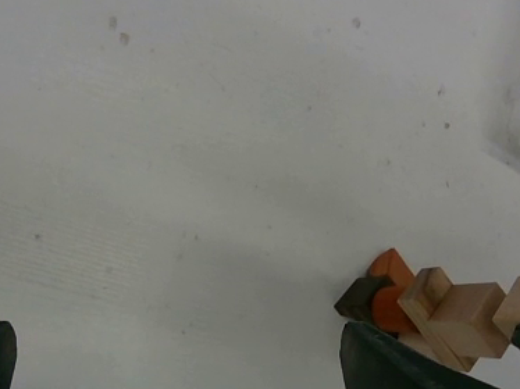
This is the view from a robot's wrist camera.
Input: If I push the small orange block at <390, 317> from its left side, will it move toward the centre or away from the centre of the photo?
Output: away from the centre
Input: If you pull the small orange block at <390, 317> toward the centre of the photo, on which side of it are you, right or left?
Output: left
